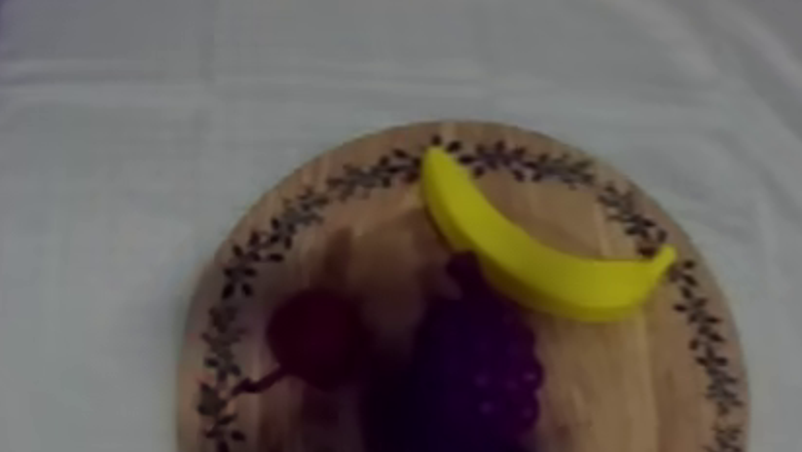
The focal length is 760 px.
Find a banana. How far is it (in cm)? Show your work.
Location: (592, 291)
Edge pixels: (427, 203), (648, 297)
Size in the image = √((648 − 427)² + (297 − 203)²) = 240 px
Actual size ≈ 12.4 cm
Distance from the camera = focal length × actual size / size in the image = 760 × 12.4 / 240 = 39.3 cm
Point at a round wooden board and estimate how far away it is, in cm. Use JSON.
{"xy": [639, 443], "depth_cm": 39.7}
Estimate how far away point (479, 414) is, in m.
0.336
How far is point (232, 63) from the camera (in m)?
0.391
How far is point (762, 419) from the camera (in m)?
0.420
